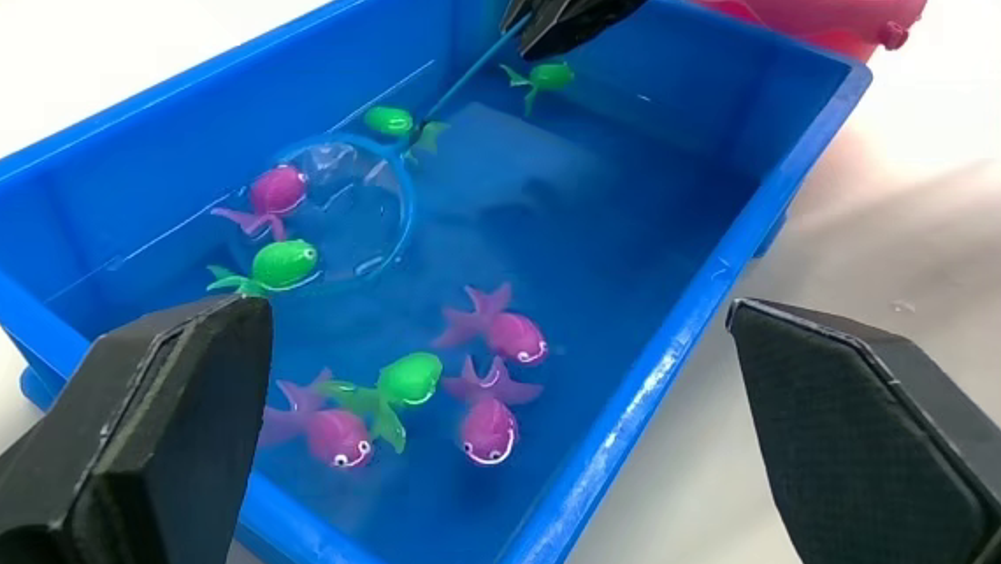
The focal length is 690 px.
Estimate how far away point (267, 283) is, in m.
0.251
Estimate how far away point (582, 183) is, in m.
0.319
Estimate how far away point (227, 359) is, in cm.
7.8
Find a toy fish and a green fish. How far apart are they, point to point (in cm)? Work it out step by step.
Toy fish: pixel (513, 338), depth ≈ 23.8 cm
Green fish: pixel (283, 262), depth ≈ 24.7 cm
Gap in the image plane ≈ 8.6 cm
Depth gap = 24.7 − 23.8 = 0.9 cm
Total distance = √(gap in the image plane² + depth gap²) = √(8.6² + 0.9²) = 8.6 cm
